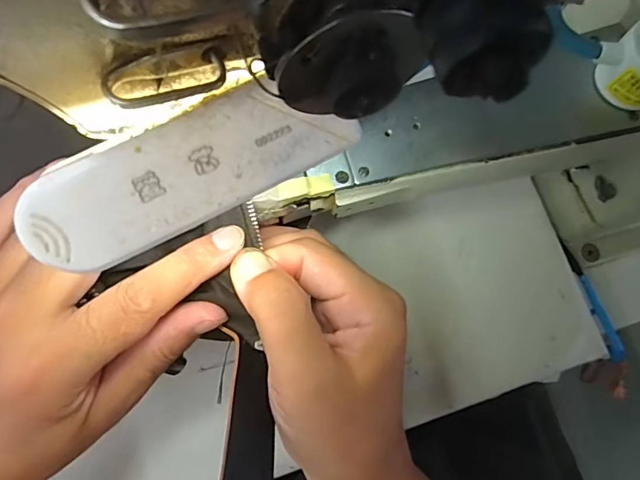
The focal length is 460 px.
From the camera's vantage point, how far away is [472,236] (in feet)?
1.17

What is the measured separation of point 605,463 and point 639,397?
0.20 metres

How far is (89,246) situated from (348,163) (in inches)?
5.66

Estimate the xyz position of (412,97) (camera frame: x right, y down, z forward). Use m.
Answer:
(0.048, -0.073, 0.232)

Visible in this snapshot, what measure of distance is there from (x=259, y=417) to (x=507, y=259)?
0.24 metres

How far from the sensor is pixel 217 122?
99mm

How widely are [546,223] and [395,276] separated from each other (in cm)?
12.8

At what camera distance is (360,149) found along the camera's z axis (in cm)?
22.6

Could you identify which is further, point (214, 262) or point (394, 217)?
point (394, 217)

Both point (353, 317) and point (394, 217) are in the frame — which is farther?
point (394, 217)

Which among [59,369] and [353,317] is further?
[353,317]

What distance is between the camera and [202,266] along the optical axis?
0.19m

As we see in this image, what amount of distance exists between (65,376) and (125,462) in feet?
0.59

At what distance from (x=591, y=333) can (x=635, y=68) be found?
0.20m

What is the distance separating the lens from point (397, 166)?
0.737 ft

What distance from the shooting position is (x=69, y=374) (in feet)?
0.57

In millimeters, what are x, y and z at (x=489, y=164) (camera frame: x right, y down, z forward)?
(87, -39, 232)

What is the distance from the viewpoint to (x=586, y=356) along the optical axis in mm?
337

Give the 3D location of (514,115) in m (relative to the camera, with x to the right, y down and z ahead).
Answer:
(0.102, -0.065, 0.235)

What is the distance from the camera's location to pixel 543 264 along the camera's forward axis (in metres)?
0.35

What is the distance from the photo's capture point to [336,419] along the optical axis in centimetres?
18.5

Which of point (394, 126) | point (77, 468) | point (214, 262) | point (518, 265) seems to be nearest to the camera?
point (214, 262)

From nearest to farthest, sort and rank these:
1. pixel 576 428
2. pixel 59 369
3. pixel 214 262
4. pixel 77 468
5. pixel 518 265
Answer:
pixel 59 369
pixel 214 262
pixel 77 468
pixel 518 265
pixel 576 428
